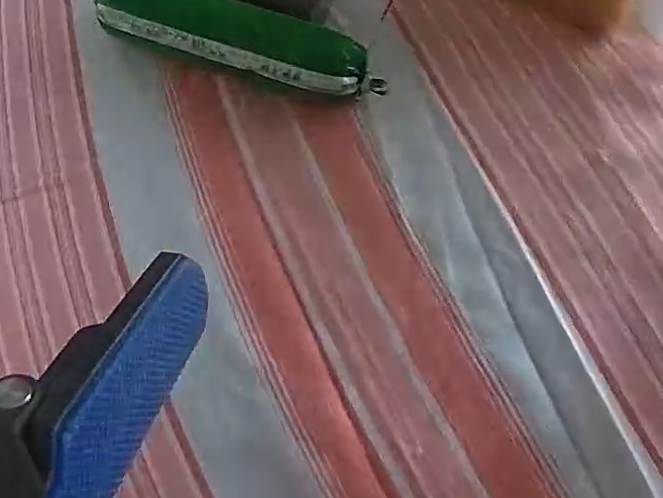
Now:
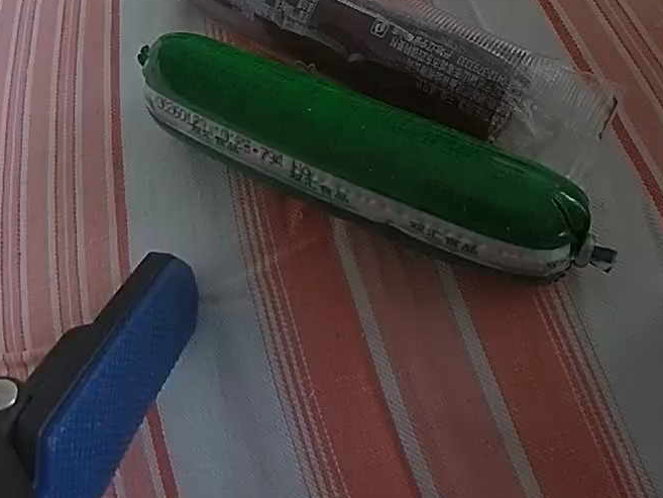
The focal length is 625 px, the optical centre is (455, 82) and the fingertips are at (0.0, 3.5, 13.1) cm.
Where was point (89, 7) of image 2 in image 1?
out of view
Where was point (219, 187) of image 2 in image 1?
[147, 65]
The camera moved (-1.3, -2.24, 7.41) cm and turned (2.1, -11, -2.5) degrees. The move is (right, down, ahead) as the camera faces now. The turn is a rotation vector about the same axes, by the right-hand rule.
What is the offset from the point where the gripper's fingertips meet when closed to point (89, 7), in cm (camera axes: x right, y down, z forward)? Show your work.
Same point in image 1: out of view, so can't triangulate
Estimated depth ≈ 14.9 cm
Right of the camera ≈ -10.0 cm
Down from the camera ≈ -2.1 cm
Offset = (right, down, depth) − fingertips = (-10.0, -2.1, 14.9) − (0.0, 3.5, 13.1) = (-10.0, -5.6, 1.8) cm
Would the fingertips close on that exact spot? no
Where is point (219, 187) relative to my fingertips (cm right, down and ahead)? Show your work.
Same point in image 1: (147, 65)
Lens distortion: too large to triangulate
Estimated depth ≈ 11.9 cm
Right of the camera ≈ -4.8 cm
Down from the camera ≈ 2.1 cm
Offset = (right, down, depth) − fingertips = (-4.8, 2.1, 11.9) − (0.0, 3.5, 13.1) = (-4.8, -1.4, -1.2) cm
Would the fingertips close on that exact spot? maybe
